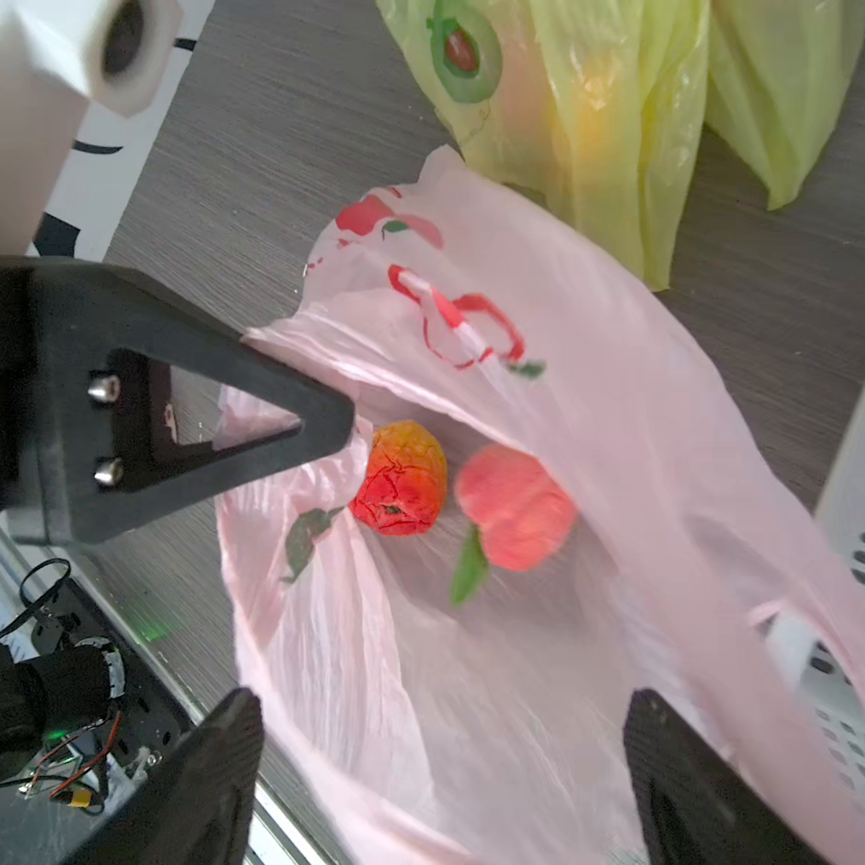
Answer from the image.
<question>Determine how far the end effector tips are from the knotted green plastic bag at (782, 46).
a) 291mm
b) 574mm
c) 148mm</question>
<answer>a</answer>
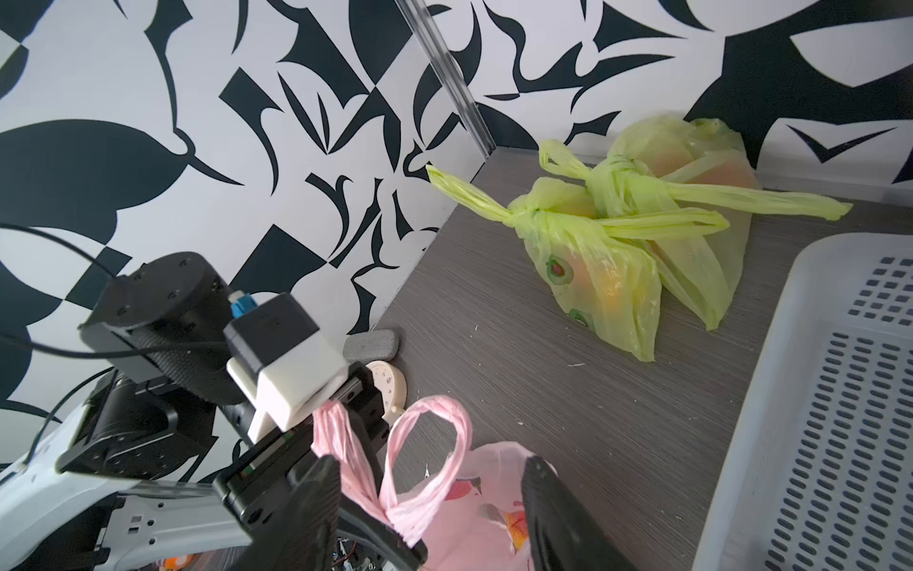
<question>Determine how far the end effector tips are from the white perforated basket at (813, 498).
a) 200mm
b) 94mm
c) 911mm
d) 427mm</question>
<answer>d</answer>
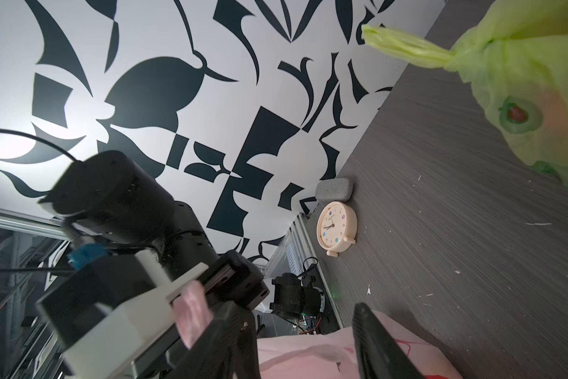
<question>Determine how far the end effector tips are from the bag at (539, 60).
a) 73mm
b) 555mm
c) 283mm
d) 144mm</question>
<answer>c</answer>
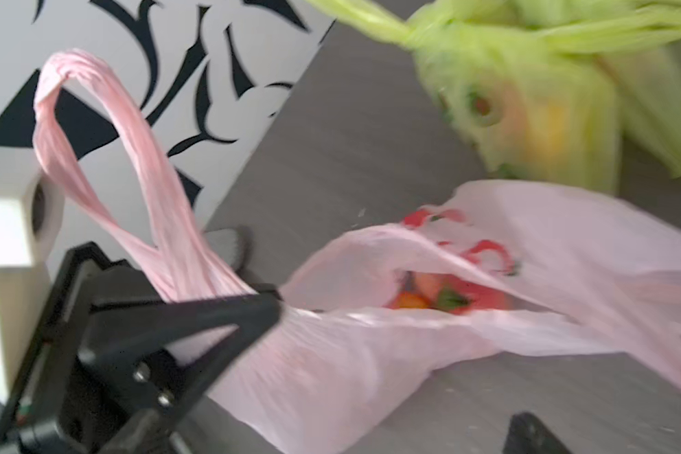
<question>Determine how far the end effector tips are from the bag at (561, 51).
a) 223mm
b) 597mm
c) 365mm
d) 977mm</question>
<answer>c</answer>
